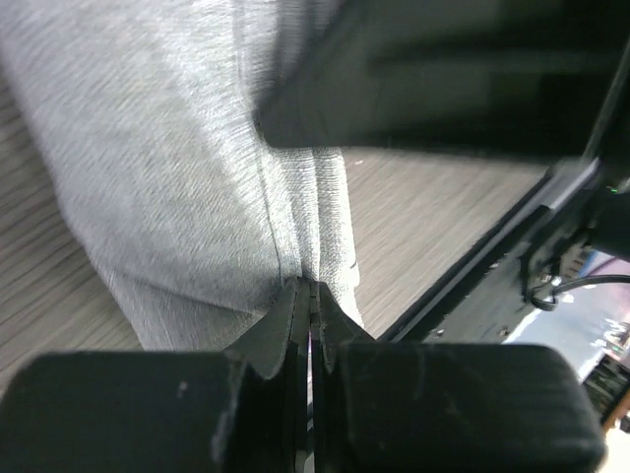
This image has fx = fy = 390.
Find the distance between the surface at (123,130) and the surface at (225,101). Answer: As the crow flies, the surface at (123,130) to the surface at (225,101) is 0.028 meters.
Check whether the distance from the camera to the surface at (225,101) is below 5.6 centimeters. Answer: no
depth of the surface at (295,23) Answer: The distance from the camera to the surface at (295,23) is 0.110 meters.
